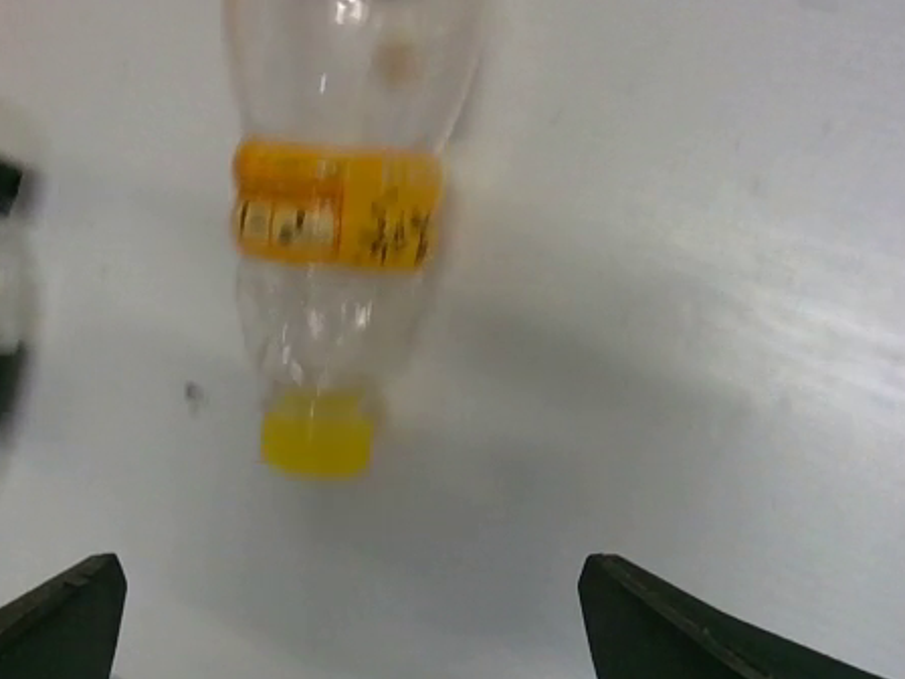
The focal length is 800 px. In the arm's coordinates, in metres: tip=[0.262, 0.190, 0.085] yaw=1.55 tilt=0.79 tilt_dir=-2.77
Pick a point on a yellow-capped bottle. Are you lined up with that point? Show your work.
Yellow-capped bottle: at (334, 203)
Going straight down, the gripper lands at: (470, 488)
Gap right in the picture: about -0.020 m
Gap up in the picture: about 0.076 m
Picture right, in the arm's axes = (cos(yaw), sin(yaw)) = (cos(1.55), sin(1.55)) = (0.021, 1.000)
Picture up, in the arm's axes = (-sin(yaw), cos(yaw)) = (-1.000, 0.021)
Move = gap right * picture right + gap up * picture up = -0.020 * (0.021, 1.000) + 0.076 * (-1.000, 0.021) = (-0.076, -0.018) m
Goal = tip + move = (0.262, 0.190) + (-0.076, -0.018) = (0.186, 0.172) m
Distance to move = sqrt((-0.076)^2 + (-0.018)^2) = 0.078 m
Lined up (within 0.02 m)? 0.078 >= 0.02, so no
